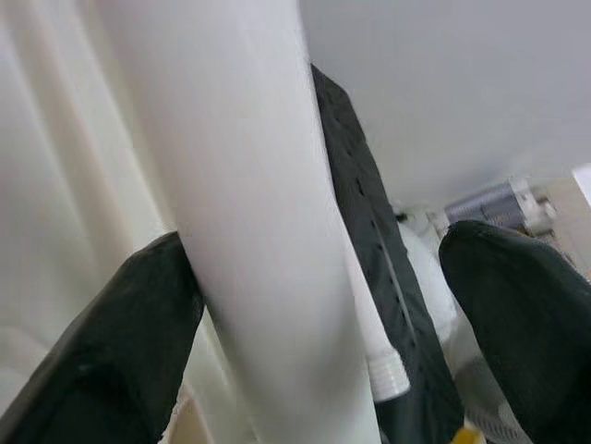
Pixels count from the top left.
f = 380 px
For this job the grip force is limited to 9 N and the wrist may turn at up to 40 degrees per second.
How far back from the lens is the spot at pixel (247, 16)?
6.4 cm
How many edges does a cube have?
Twelve edges
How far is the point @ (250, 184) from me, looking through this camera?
6.9 cm
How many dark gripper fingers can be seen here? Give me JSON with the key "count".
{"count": 2}
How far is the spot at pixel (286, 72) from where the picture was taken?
6.8 cm
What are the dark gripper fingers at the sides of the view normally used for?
Grasping and holding objects
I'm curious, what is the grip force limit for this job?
The grip force is limited to 9 N.
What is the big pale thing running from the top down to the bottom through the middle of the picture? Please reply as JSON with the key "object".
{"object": "smooth white cylinder"}
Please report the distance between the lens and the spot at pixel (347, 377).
8.3 cm
